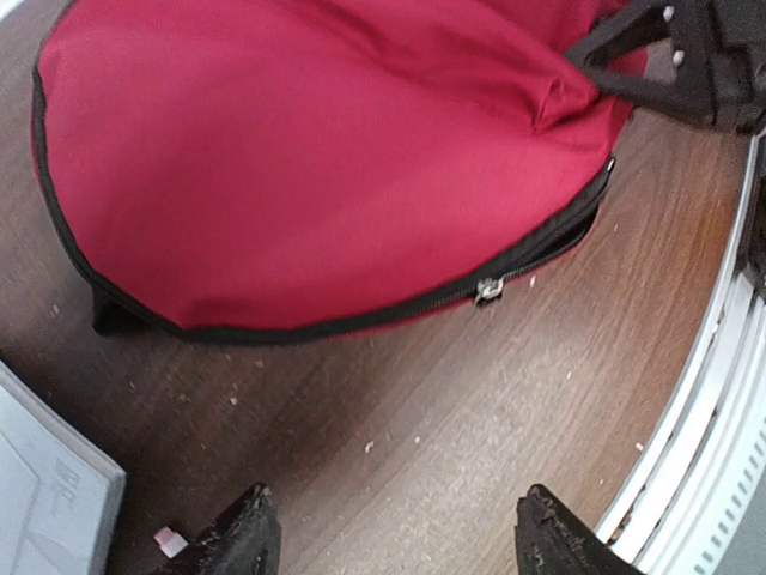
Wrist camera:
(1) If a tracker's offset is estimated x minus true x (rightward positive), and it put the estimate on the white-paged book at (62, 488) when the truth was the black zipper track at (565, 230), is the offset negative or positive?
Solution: Negative.
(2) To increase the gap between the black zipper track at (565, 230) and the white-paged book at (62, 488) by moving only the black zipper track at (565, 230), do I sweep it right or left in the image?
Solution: Right.
